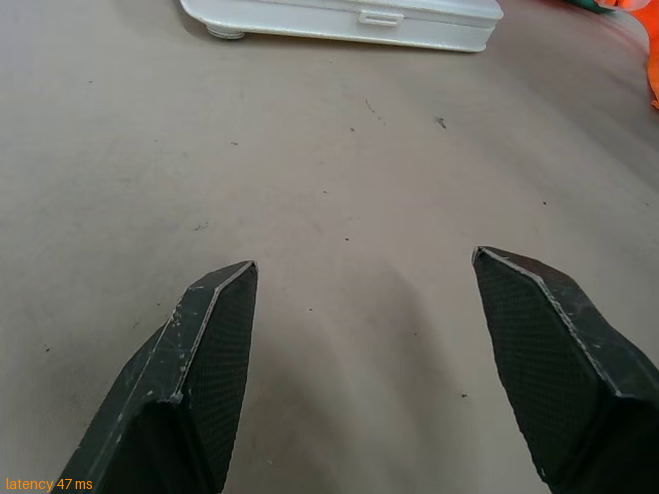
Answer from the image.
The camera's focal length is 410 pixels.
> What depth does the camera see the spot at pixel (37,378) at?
9.6 cm
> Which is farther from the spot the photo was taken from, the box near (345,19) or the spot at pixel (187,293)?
the box near (345,19)
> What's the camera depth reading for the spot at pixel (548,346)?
6.8 cm
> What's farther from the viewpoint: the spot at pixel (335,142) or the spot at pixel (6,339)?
the spot at pixel (335,142)
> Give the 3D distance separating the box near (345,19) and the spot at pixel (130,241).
16.5 cm
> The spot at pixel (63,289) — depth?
11.1 cm
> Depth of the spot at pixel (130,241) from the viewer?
12.5 cm
